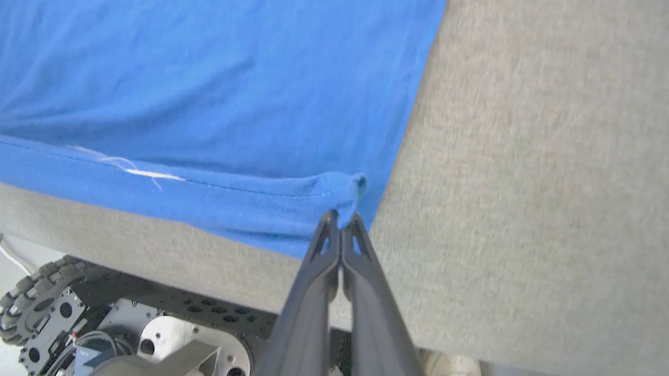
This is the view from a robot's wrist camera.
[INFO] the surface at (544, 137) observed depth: 0.139 m
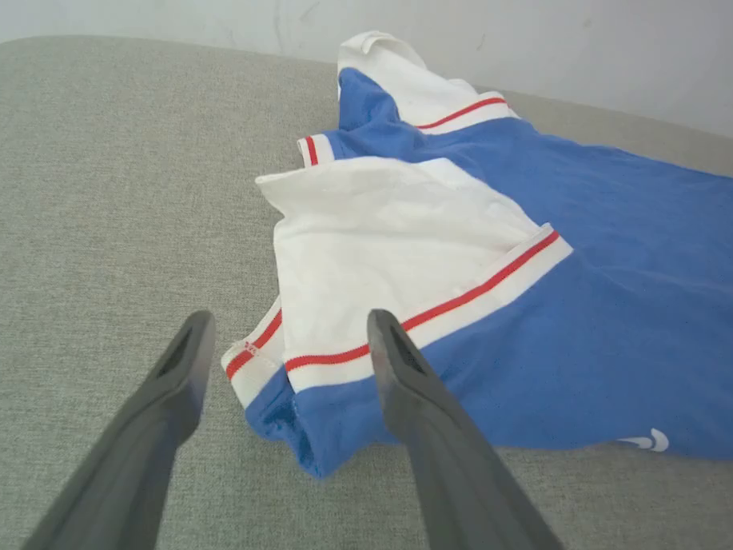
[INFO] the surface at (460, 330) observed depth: 0.183 m
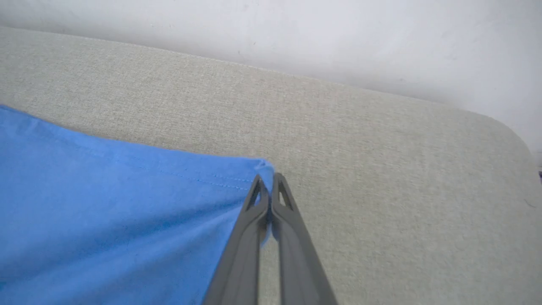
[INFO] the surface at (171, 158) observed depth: 0.183 m
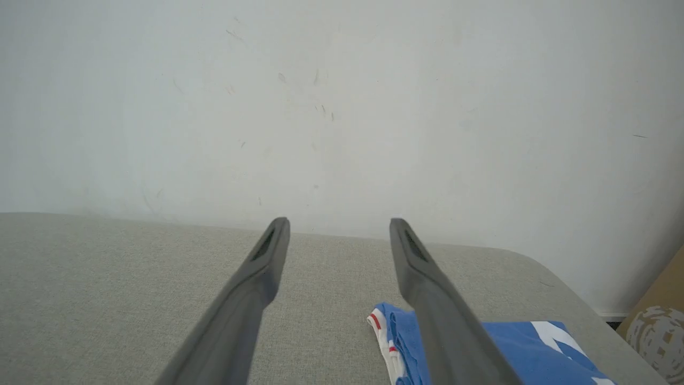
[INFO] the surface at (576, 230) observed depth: 0.604 m
